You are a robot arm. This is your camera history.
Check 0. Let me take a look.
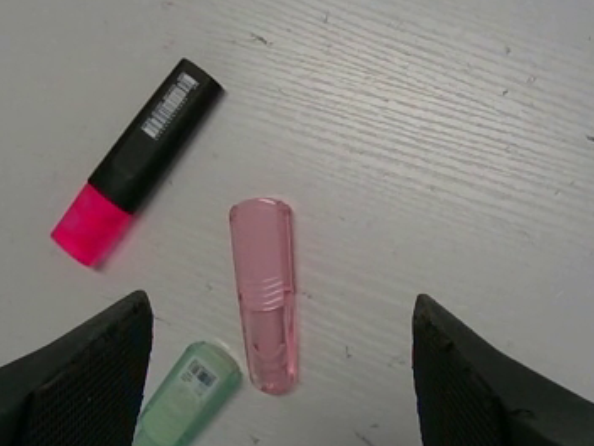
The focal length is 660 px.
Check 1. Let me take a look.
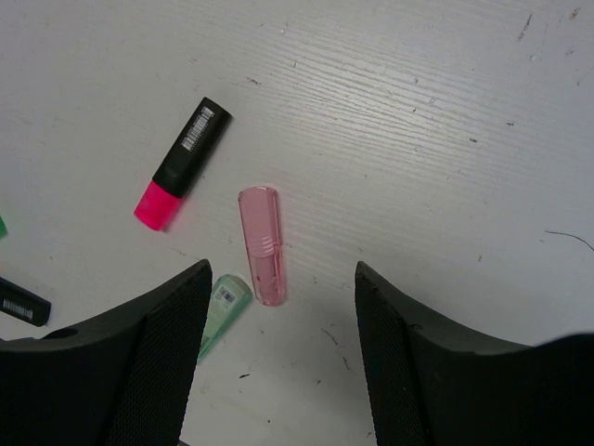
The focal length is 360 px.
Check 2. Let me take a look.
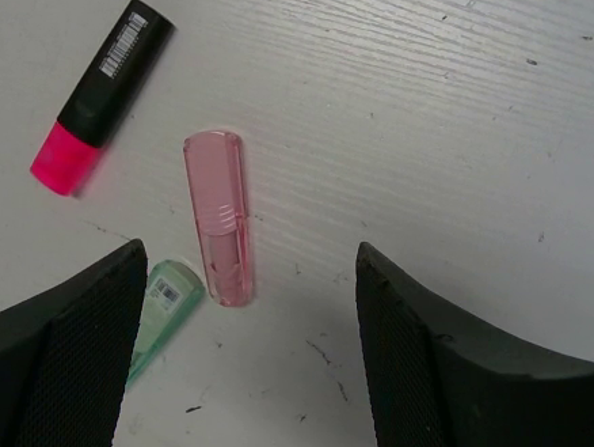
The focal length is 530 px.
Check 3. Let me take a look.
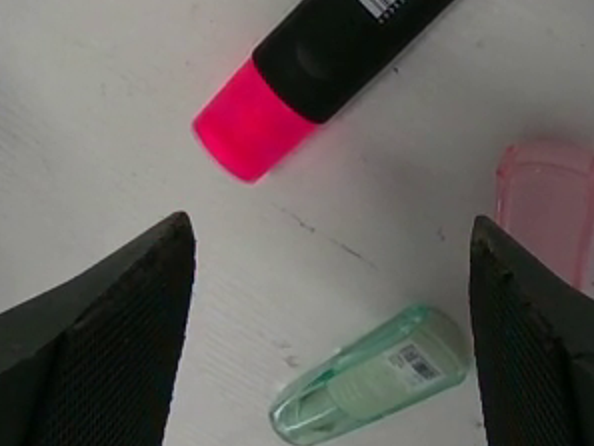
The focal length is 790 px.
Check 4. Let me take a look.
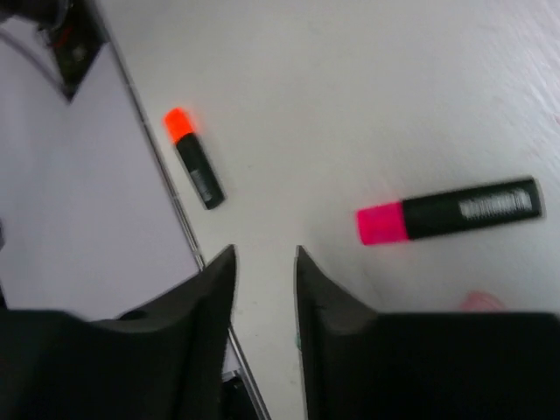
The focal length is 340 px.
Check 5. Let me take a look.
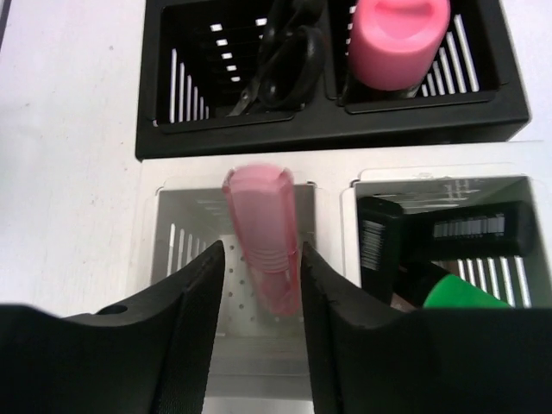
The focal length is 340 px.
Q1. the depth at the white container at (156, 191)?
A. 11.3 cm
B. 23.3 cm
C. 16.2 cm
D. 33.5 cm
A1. C

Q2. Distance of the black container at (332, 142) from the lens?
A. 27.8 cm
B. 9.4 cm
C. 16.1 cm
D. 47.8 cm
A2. C

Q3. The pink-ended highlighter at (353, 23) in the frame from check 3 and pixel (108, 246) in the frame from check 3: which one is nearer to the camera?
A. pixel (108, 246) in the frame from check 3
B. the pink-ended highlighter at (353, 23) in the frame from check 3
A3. B

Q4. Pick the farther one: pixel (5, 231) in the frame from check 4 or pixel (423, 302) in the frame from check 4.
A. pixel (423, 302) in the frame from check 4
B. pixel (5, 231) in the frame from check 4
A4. B

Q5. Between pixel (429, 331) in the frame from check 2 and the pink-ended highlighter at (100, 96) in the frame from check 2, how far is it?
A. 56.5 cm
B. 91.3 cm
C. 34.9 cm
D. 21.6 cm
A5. D

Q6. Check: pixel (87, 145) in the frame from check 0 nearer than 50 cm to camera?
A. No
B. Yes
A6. B

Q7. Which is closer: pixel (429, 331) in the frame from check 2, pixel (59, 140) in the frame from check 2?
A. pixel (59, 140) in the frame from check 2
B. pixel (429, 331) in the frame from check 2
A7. B

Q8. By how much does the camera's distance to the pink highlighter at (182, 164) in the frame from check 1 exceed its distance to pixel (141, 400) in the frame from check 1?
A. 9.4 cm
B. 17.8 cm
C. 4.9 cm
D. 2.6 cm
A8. B

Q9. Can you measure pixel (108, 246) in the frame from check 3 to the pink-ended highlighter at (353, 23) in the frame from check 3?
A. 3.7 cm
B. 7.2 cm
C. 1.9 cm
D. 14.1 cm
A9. D

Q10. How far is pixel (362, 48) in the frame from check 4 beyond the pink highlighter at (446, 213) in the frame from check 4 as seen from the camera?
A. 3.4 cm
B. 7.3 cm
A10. A

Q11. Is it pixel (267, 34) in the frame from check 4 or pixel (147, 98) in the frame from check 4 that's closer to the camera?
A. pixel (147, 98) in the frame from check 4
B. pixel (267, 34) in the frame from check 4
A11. B

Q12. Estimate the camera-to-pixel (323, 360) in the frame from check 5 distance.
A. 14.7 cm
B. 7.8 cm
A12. B

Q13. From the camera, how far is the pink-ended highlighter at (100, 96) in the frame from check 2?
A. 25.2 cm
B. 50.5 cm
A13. A

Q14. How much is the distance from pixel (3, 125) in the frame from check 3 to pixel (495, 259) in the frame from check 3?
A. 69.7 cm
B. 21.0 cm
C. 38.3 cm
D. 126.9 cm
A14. B

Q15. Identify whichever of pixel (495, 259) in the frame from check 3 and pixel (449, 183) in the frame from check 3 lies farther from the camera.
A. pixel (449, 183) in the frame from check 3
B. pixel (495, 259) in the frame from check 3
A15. A

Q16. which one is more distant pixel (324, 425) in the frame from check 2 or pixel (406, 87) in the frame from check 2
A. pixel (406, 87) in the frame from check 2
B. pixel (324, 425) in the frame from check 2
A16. B

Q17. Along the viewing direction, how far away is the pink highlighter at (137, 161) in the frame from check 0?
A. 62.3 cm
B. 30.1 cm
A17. B

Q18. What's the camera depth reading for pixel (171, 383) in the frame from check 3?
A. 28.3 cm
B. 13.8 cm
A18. B

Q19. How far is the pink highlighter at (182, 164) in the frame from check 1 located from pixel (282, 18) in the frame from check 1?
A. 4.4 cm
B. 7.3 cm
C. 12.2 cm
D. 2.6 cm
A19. C

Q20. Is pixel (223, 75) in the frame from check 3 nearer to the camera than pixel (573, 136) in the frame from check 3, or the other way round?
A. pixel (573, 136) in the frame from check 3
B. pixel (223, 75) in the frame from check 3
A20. A

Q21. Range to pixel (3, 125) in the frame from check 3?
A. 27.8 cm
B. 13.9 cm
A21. A

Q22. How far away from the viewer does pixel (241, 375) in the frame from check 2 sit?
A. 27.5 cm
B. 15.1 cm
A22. A

